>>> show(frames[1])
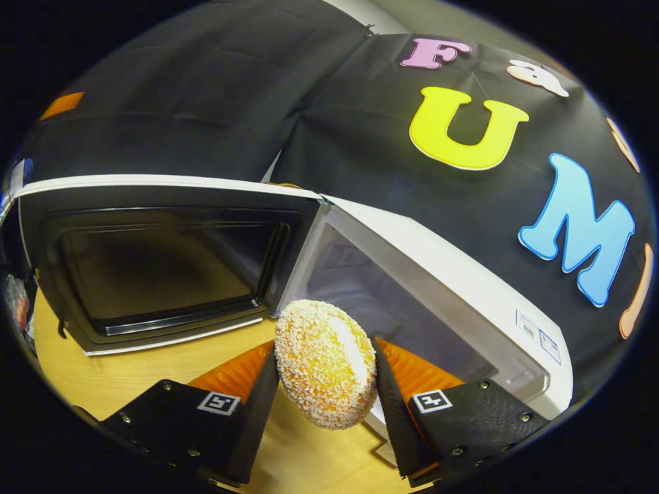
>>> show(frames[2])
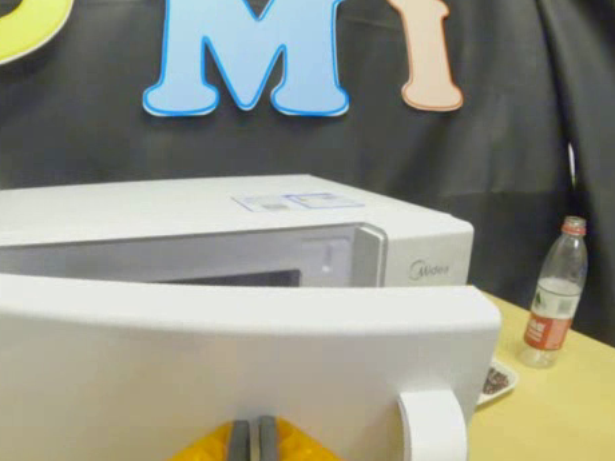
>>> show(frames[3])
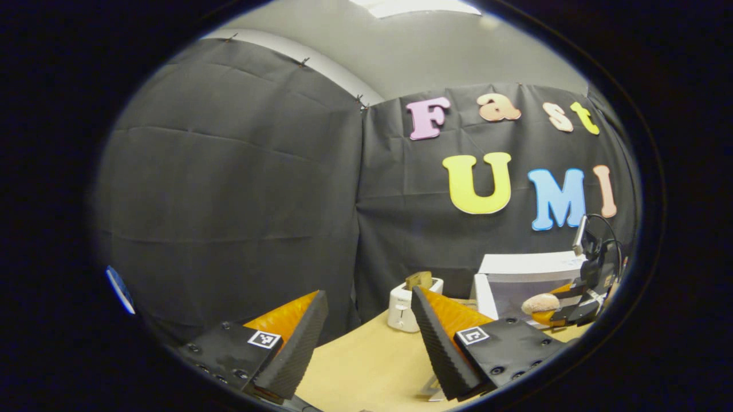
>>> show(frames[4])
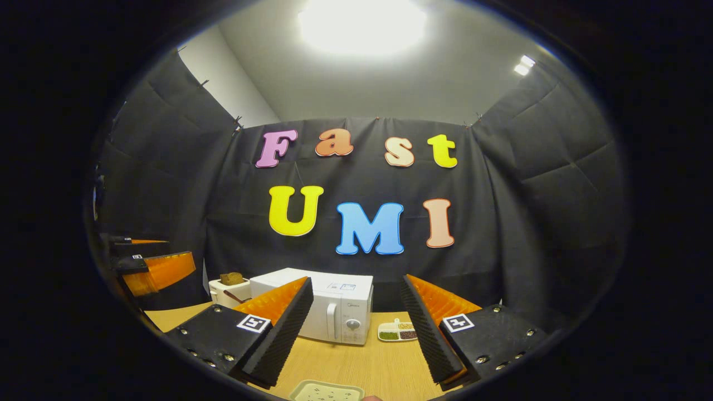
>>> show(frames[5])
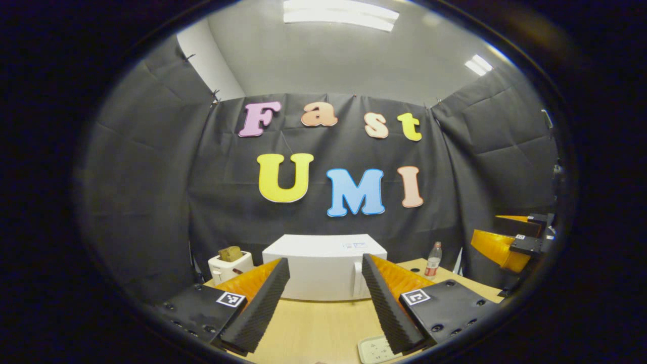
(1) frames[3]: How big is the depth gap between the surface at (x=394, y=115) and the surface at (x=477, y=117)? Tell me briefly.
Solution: Approximately 12.2 inches.
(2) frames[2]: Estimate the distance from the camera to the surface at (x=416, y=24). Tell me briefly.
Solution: 30.5 inches, roughly.
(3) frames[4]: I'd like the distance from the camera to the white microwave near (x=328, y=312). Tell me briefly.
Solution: The camera is 16.2 inches from the white microwave near (x=328, y=312).
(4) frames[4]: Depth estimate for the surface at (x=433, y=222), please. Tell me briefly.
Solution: I'd say 34.3 inches.
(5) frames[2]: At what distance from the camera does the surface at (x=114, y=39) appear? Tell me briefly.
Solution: I'd estimate 20.1 inches.
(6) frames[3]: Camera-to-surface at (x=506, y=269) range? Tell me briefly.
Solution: Approximately 14.9 inches.
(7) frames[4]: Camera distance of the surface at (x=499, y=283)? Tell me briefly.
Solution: I'd say 24.7 inches.
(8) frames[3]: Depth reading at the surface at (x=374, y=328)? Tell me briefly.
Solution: Around 20.6 inches.
